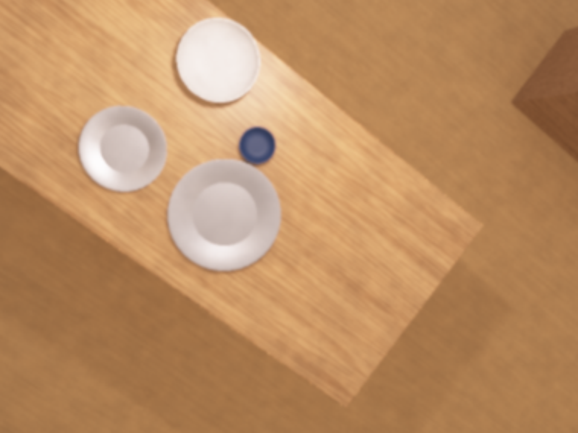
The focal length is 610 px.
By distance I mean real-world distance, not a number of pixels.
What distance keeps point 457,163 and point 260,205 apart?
116.1 centimetres

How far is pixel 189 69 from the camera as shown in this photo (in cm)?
141.3

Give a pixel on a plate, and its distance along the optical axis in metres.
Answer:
[224,214], 1.475 metres

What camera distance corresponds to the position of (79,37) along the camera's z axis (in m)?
1.389

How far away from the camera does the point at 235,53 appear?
1.436m

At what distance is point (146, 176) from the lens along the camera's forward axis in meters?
1.430

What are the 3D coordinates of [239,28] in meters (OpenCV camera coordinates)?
(-0.114, -0.433, 1.390)

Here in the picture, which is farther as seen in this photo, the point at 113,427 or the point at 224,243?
the point at 113,427

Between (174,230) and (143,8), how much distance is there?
51.8 cm

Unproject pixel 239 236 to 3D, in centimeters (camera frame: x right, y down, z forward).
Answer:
(-12.2, 4.8, 148.6)

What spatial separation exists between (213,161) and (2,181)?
1077mm

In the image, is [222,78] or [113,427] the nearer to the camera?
[222,78]

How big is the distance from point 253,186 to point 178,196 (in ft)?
0.588

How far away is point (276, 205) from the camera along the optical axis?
147.7 centimetres

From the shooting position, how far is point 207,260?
1.470m

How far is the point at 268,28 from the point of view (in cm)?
220.9

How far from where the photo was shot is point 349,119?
1497 millimetres

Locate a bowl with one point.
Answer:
(218, 60)
